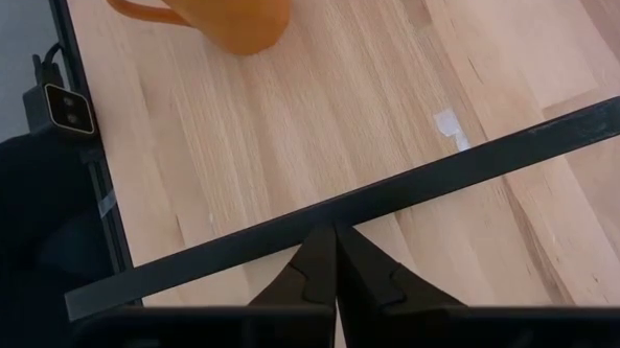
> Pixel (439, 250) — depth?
Looks like 27.1 cm.
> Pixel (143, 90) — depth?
Looks like 33.6 cm.
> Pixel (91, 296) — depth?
Looks like 12.5 cm.
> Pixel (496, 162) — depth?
Looks like 10.6 cm.
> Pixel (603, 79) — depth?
Looks like 27.0 cm.
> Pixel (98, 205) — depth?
Looks like 32.8 cm.
